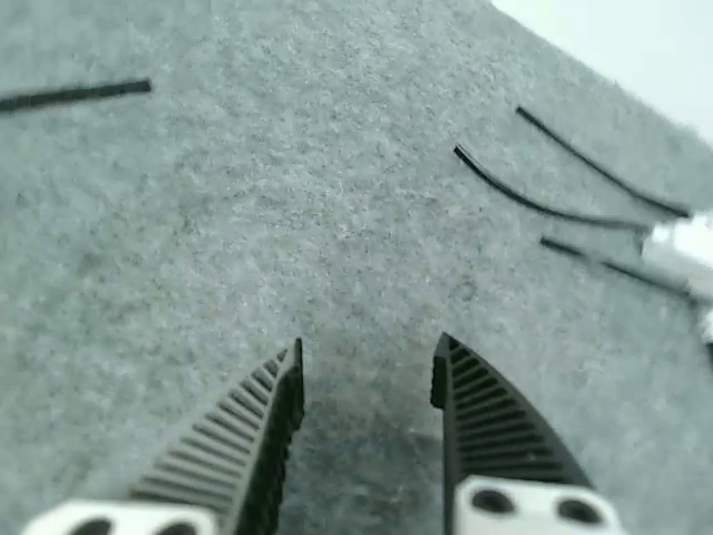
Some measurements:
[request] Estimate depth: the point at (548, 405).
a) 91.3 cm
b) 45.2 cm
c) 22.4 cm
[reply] c) 22.4 cm
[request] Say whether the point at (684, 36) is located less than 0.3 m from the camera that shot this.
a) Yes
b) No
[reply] b) No
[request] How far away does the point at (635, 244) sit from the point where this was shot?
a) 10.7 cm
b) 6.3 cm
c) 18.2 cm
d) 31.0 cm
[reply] d) 31.0 cm
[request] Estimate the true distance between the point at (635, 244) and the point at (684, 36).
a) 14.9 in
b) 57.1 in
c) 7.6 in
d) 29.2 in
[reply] c) 7.6 in
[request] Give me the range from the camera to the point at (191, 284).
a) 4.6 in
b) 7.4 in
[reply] b) 7.4 in
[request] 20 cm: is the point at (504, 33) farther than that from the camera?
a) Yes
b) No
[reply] a) Yes
